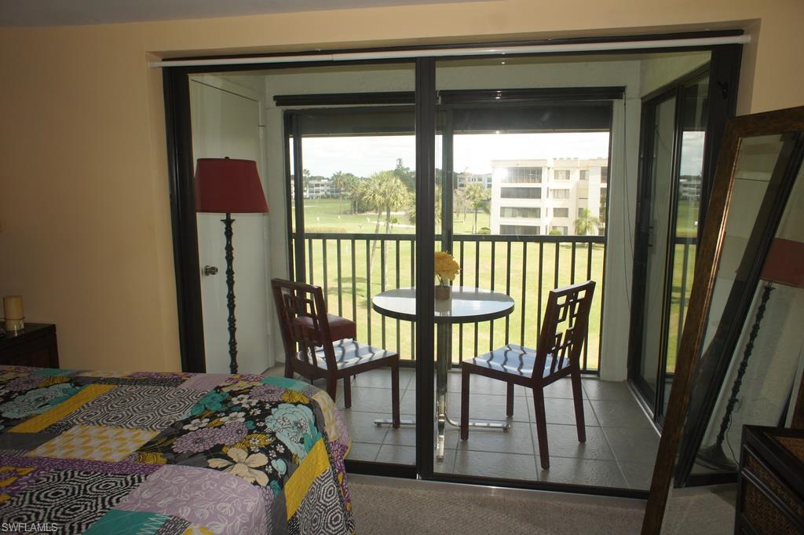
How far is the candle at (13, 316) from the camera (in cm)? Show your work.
Edges: (12, 295), (15, 332)
Real size: about 17.9 cm
Size in pixels = sqrt((15 - 12)^2 + (332 - 295)^2) = 37 px
Focal length: about 540 px
Depth = focal length * real size / size in pixels = 540 * 17.9 / 37 = 261.2 cm
